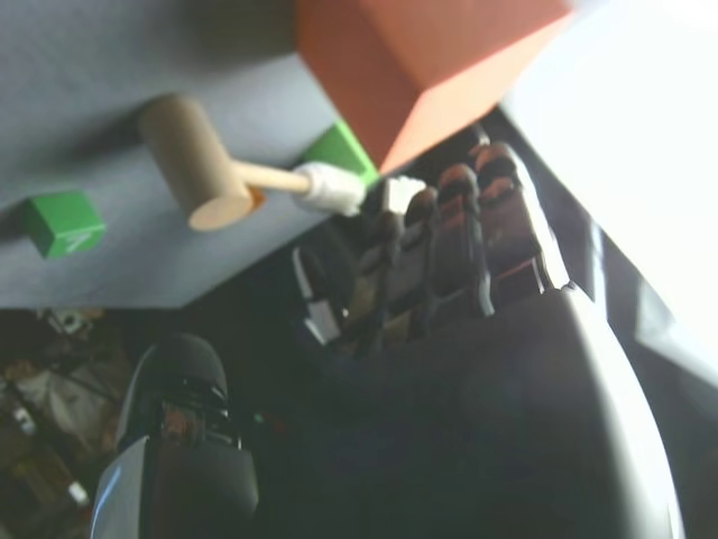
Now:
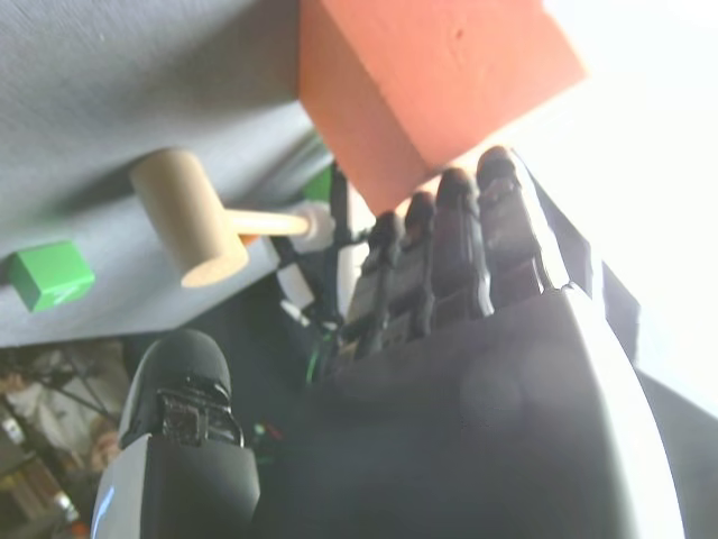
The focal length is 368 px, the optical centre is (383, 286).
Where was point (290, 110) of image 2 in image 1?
[288, 63]
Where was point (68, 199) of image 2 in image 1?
[79, 144]
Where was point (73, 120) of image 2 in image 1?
[85, 56]
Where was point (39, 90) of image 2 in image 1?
[55, 20]
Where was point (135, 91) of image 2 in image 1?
[142, 29]
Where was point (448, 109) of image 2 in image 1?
[439, 38]
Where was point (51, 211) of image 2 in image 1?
[59, 158]
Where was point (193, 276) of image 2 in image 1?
[201, 216]
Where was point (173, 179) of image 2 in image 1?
[178, 124]
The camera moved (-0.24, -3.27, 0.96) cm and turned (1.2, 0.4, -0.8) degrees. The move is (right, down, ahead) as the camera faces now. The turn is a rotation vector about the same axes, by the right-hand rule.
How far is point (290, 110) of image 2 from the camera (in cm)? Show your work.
Same point in image 1: (288, 63)
Lens distortion: small
Corrected for the turn = (288, 63) rotated by (-1.2, -0.4, 0.8) degrees = (289, 72)
Parallax in y = 72 - 110 = -38 px
Pixels from centre = 72 - 286 = -214 px
Depth = (focal length * move down - pixels from centre * move ahead) / parallax = (368 * (-3.27) - (-214) * 0.96) / (-38) = (-1203.36 - (-205.44)) / (-38) = -997.92 / (-38) = 26.3 cm
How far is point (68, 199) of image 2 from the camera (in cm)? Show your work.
Same point in image 1: (79, 144)
Lens distortion: small
Corrected for the turn = (79, 144) rotated by (-1.2, -0.4, 0.8) degrees = (79, 148)
Parallax in y = 148 - 199 = -51 px
Pixels from centre = 148 - 286 = -138 px
Depth = (focal length * move down - pixels from centre * move ahead) / parallax = (368 * (-3.27) - (-138) * 0.96) / (-51) = (-1203.36 - (-132.48)) / (-51) = -1070.88 / (-51) = 21.0 cm
